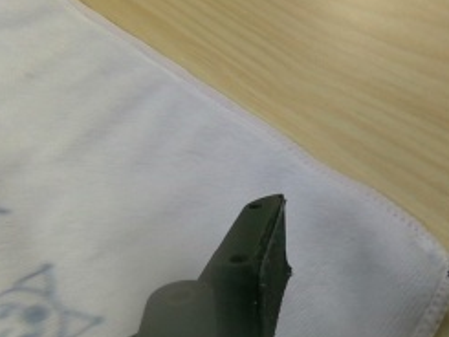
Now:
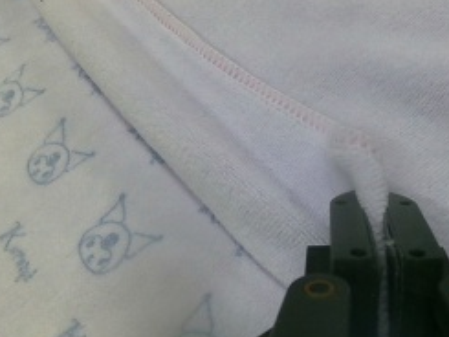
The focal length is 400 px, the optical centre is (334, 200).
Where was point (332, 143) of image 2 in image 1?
hidden
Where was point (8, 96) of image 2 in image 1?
out of view
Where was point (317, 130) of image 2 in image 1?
hidden
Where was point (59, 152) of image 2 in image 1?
out of view
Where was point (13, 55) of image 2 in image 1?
out of view
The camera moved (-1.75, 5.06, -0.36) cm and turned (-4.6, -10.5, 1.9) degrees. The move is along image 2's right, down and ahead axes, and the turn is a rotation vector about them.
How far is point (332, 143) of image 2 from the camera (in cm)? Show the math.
In image 1: hidden, so can't triangulate
Depth ≈ 13.0 cm
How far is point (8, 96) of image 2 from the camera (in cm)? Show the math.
In image 1: out of view, so can't triangulate
Depth ≈ 19.9 cm
